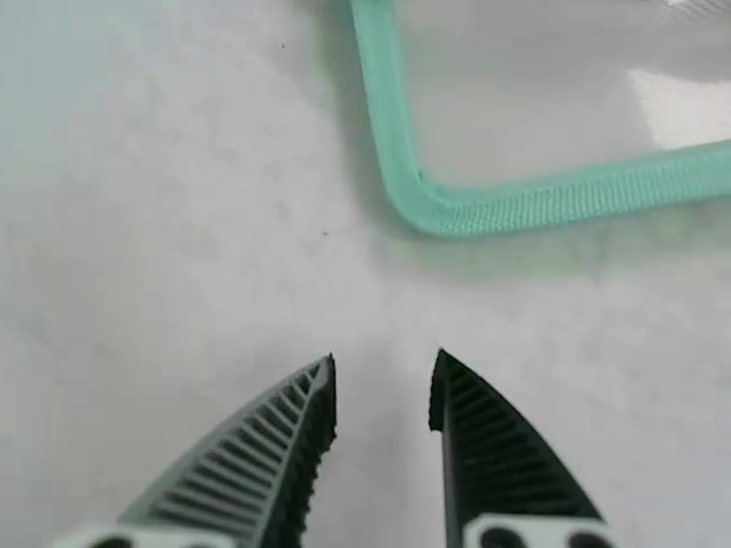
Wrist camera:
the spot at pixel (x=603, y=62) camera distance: 18.2 cm
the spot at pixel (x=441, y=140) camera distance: 18.7 cm
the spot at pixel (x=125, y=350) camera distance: 19.1 cm
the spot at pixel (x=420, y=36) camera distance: 19.2 cm
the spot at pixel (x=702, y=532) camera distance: 16.4 cm
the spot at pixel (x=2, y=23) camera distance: 20.9 cm
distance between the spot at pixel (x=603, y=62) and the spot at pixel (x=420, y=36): 6.5 cm
